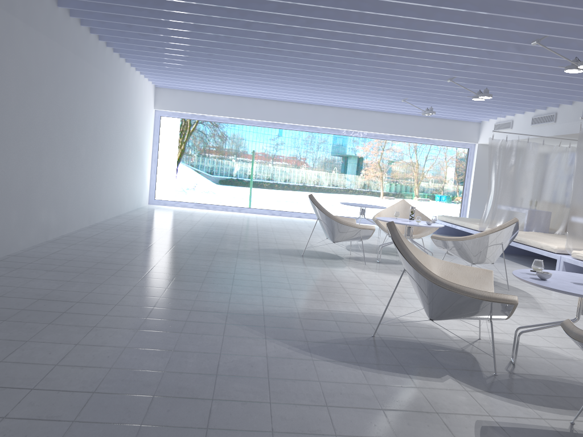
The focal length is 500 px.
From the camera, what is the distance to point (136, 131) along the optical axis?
29.9 feet

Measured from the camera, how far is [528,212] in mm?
8344

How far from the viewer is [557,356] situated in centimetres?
323

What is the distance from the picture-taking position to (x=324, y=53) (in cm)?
614

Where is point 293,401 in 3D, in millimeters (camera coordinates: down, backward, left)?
(811, -2237, -9)

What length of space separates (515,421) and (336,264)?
3580 millimetres

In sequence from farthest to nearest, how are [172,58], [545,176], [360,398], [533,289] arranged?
[545,176]
[172,58]
[533,289]
[360,398]

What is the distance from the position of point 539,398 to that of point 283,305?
1841 millimetres

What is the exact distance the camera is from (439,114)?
1056 cm

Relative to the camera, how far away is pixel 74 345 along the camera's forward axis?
103 inches

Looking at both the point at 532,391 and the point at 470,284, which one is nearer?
the point at 532,391

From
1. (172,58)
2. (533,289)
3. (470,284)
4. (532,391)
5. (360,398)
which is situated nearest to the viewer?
(360,398)

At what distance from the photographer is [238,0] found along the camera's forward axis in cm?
466

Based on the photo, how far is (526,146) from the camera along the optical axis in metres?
8.30

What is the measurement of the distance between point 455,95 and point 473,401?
6.57 metres

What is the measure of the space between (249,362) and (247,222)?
658cm

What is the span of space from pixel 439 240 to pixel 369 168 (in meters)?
7.45

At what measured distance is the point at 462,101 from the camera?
8803 mm

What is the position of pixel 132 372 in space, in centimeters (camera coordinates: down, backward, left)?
(72, -237, 74)

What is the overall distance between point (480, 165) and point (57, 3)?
8923 mm

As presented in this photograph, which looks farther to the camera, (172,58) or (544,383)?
(172,58)

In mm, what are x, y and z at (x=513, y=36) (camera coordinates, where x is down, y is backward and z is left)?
(-1765, -4882, -2144)

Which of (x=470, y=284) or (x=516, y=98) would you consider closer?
(x=470, y=284)
